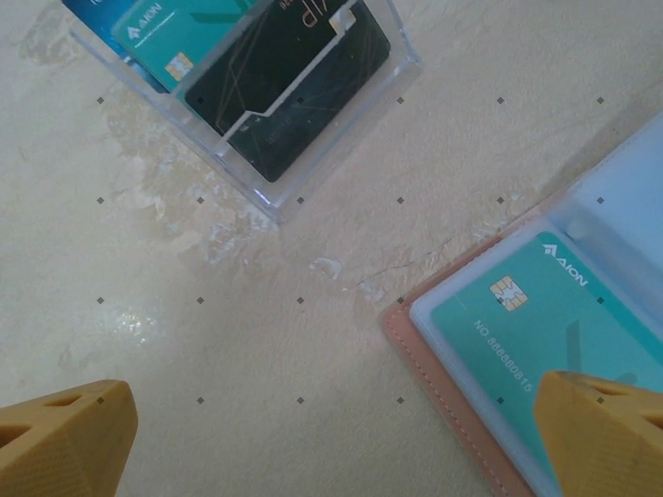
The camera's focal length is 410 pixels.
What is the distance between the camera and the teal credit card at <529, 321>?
That's 13.8cm.
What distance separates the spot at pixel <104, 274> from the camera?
Depth: 21.5cm.
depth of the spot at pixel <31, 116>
The spot at pixel <31, 116> sits about 28.0cm away.
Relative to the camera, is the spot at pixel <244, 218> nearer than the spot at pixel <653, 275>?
No.
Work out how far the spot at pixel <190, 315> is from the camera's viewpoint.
I'd estimate 19.2cm.
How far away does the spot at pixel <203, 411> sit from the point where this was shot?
About 17.4cm.
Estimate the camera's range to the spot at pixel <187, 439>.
Looks like 17.2cm.
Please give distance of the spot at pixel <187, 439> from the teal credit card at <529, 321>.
Estimated: 14.6cm.
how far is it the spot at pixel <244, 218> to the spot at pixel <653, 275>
16.6cm or so.
